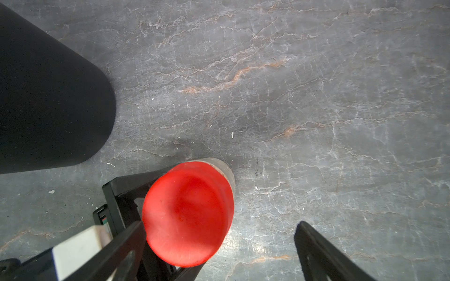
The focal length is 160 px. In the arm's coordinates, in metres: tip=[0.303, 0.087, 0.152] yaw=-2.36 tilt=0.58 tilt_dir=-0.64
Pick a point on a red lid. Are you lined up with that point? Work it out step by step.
Red lid: at (188, 210)
Where the gripper would land: (223, 219)
Gap right in the picture ≈ -0.025 m
Gap up in the picture ≈ 0.006 m
Picture right, in the arm's axes = (cos(yaw), sin(yaw)) = (cos(-2.36), sin(-2.36)) = (-0.710, -0.704)
Picture up, in the arm's axes = (-sin(yaw), cos(yaw)) = (0.704, -0.710)
Move = gap right × picture right + gap up × picture up = -0.025 × (-0.710, -0.704) + 0.006 × (0.704, -0.710) = (0.022, 0.013) m
New position = tip + move = (0.303, 0.087) + (0.022, 0.013) = (0.325, 0.100) m
Length of the move = √(0.022² + 0.013²) = 0.026 m
Lined up (within 0.02 m)? 0.026 ≥ 0.02, so no
